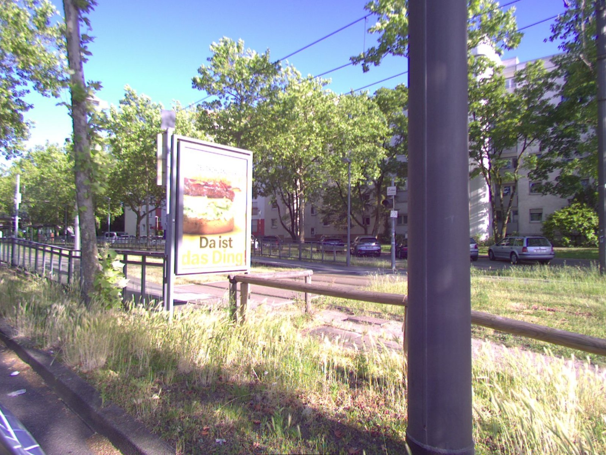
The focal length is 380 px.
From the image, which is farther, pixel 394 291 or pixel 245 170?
pixel 394 291

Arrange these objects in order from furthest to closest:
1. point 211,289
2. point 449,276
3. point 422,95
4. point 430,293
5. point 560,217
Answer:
point 560,217
point 449,276
point 211,289
point 430,293
point 422,95

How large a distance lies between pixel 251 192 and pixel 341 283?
5.64 m

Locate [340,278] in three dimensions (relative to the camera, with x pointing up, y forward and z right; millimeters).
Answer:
(-1662, 12817, 1262)

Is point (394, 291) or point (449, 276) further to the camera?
point (449, 276)

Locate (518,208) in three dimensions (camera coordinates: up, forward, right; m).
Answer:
(1.89, 39.00, 22.16)

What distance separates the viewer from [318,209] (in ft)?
158

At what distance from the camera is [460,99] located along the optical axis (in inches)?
76.1

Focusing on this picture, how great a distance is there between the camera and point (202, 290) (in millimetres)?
9547

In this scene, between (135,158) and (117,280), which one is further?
(135,158)

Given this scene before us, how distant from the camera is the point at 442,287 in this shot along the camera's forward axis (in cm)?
994

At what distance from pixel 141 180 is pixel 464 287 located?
115 ft

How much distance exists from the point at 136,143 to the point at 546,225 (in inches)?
1388

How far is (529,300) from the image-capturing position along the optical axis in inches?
302

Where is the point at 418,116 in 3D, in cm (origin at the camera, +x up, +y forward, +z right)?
(59, 206, 63)

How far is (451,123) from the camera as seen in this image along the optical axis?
1947 mm

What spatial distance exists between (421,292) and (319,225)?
4493cm

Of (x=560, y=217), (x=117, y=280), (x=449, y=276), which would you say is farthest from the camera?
(x=560, y=217)

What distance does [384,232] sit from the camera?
1772 inches

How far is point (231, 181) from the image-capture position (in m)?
6.03

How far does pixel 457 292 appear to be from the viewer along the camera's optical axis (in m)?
8.18

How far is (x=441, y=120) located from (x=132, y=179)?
3670 cm

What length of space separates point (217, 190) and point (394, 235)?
1690 inches
